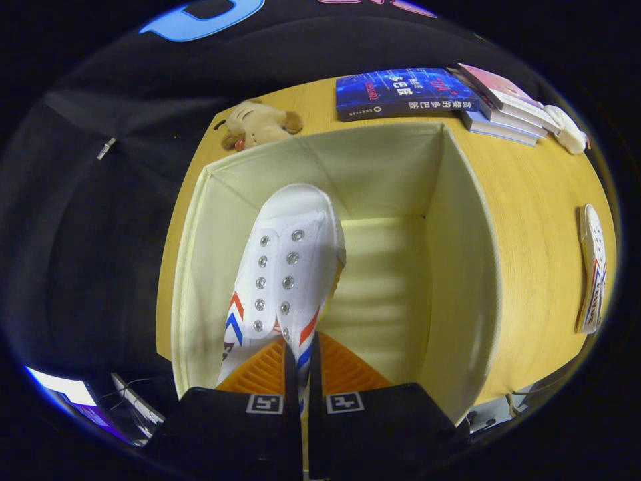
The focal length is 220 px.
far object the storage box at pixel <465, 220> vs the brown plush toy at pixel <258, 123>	the brown plush toy
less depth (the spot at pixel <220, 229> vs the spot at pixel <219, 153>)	the spot at pixel <220, 229>
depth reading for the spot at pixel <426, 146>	13.4 cm
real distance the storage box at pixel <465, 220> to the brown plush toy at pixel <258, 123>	39.2 cm
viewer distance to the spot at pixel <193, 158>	52.3 cm
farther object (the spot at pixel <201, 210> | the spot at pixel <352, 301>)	the spot at pixel <352, 301>
